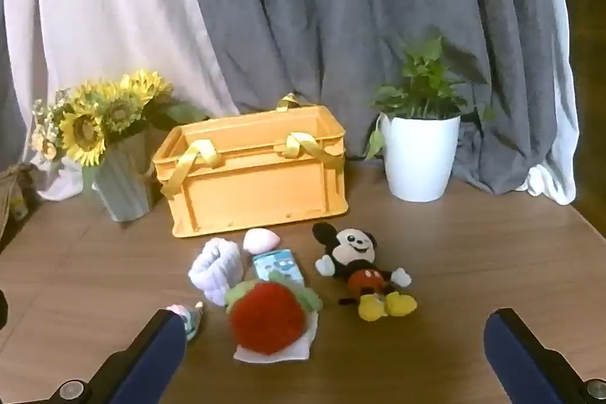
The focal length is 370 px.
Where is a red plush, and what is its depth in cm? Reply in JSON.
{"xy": [267, 319], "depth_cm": 34.3}
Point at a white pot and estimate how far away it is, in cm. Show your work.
Position in the image: (418, 148)
Endpoints: (384, 158), (453, 159)
Size in the image = √((453 − 384)² + (159 − 158)²) = 69 px
True size ≈ 11.7 cm
Distance = focal length × true size ÷ size in the image = 370 × 11.7 ÷ 69 = 62.7 cm
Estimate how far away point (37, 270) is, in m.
0.49
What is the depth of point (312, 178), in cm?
56.0
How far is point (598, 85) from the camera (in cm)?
46.7
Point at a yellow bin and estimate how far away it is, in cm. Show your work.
Position in the image: (264, 169)
Endpoints: (159, 179), (344, 151)
Size in the image = √((344 − 159)² + (179 − 151)²) = 187 px
True size ≈ 27.8 cm
Distance = focal length × true size ÷ size in the image = 370 × 27.8 ÷ 187 = 55.0 cm
